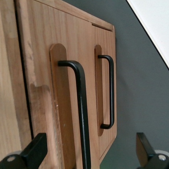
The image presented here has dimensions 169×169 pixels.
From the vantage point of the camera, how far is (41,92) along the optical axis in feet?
0.56

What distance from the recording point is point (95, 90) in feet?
0.99

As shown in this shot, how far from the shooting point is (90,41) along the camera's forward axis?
0.899ft

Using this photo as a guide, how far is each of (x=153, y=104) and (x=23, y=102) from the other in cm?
35.3

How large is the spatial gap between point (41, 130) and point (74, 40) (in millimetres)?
132

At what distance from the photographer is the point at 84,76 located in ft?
0.60

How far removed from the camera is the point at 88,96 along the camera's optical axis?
273mm

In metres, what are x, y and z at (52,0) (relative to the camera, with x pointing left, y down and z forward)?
(0.037, -0.098, 0.179)

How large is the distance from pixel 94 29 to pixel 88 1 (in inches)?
7.89

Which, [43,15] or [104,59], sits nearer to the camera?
[43,15]

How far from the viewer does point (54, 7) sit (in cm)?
18.2

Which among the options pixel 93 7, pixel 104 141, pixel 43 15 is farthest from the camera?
pixel 93 7

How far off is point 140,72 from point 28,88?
32.3cm

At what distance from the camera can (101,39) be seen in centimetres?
32.8

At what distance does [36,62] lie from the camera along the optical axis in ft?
0.52

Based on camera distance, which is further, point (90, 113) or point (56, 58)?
point (90, 113)

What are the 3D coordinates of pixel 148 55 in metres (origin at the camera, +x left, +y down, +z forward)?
(-0.167, -0.077, 0.383)

